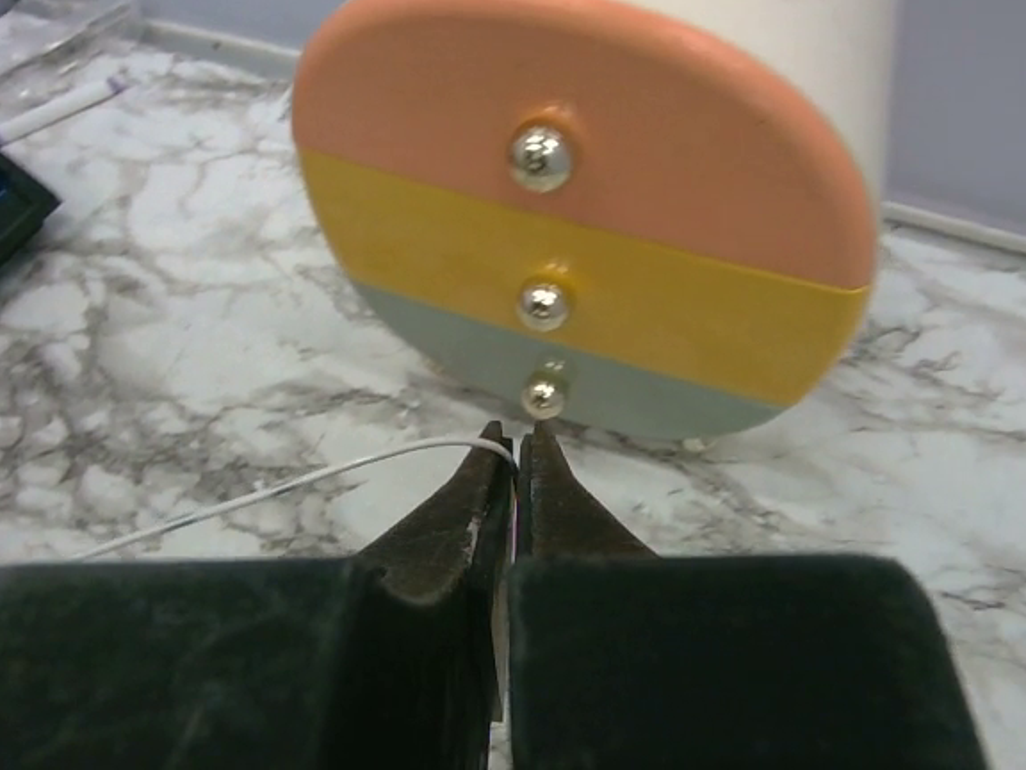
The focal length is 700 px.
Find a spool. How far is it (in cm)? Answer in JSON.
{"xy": [617, 114], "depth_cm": 20.6}
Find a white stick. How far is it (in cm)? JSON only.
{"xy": [82, 97], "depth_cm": 55.1}
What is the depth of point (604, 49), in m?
0.19
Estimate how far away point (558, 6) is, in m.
0.19
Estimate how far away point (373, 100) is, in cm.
23.4
